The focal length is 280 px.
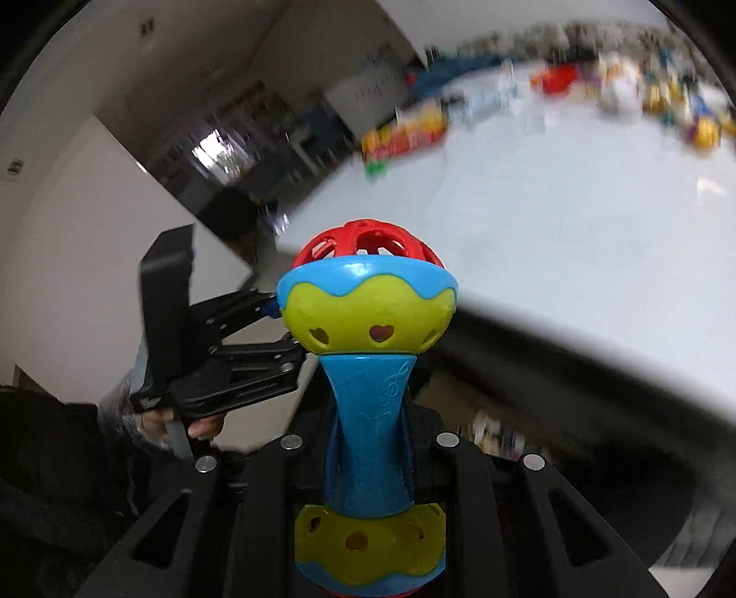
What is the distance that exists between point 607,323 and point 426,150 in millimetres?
334

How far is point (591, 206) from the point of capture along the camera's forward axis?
0.454ft

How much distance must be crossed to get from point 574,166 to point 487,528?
0.256 meters

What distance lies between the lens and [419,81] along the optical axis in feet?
3.741

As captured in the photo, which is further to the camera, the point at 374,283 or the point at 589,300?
the point at 589,300

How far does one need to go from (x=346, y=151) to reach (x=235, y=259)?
7.592 ft

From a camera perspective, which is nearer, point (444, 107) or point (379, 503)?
point (379, 503)

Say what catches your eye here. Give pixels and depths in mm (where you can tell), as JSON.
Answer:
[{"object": "dark sleeve", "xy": [60, 460]}, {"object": "rattle", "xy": [368, 368], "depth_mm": 84}]

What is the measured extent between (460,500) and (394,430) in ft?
0.128

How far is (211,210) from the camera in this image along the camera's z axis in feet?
7.626

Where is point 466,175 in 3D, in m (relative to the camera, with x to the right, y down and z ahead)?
(0.094, -0.142, 0.242)

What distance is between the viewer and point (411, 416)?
0.283ft

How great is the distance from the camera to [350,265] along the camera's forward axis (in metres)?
0.075

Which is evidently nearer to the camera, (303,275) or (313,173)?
(303,275)

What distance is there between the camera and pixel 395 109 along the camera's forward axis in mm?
2579

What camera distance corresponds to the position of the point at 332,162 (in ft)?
11.969

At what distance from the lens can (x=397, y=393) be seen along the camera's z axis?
8.7 centimetres

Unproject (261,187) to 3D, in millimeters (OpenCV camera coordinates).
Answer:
(-1751, -2122, 3967)
